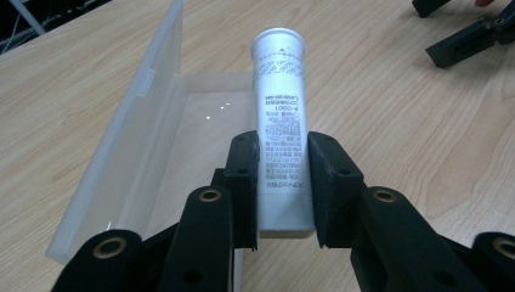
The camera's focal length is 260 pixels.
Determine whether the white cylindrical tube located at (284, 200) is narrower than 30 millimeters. Yes.
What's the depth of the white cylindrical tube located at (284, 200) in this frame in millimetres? 92
